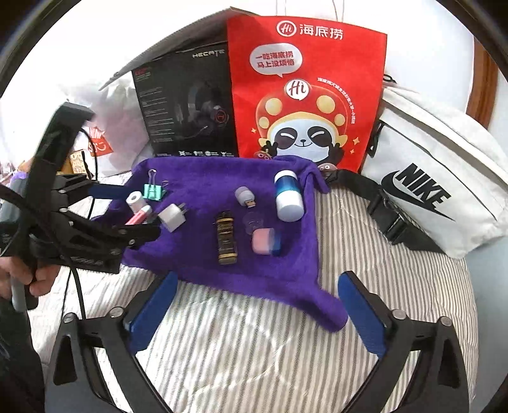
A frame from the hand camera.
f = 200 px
**Question:** gripper aperture needed for the blue-white bottle? Tell me briefly.
**Answer:** Around 3.6 cm across.

**Question:** Camera distance of the black-gold lighter? Answer in a sentence.
**Answer:** The camera is 24.4 cm from the black-gold lighter.

**Question:** Could you figure out which of the pink jar and the USB light is farther away? Answer in a sentence.
**Answer:** The USB light sits farther back.

**Question:** Order the blue-white bottle and the black headset box by distance to the camera: which is closest? Tell me briefly.
**Answer:** Should be the blue-white bottle.

**Question:** What distance is the red panda bag from the camera at? Tell me briefly.
**Answer:** Estimated at 24.0 cm.

